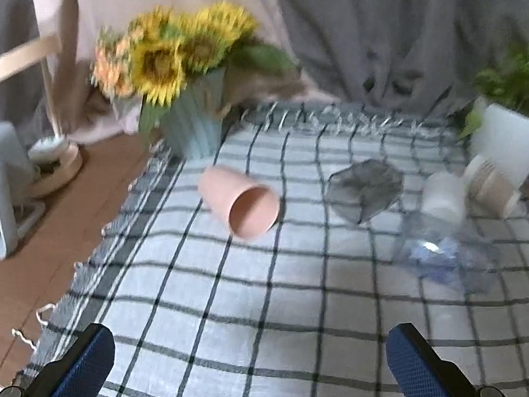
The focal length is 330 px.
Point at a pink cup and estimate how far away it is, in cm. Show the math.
Position in the image: (246, 207)
Edge pixels: (198, 182), (274, 223)
Apparent size = sqrt((274 - 198)^2 + (223 - 182)^2) = 86 px
Actual size: about 11.5 cm
Distance from the camera = focal length * actual size / apparent size = 330 * 11.5 / 86 = 44.1 cm
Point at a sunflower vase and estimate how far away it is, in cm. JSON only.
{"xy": [192, 124], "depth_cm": 53.1}
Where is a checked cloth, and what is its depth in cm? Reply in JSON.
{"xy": [249, 377], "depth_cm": 28.3}
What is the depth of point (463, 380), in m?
0.068
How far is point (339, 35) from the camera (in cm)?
50.3
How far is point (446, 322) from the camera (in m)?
0.298
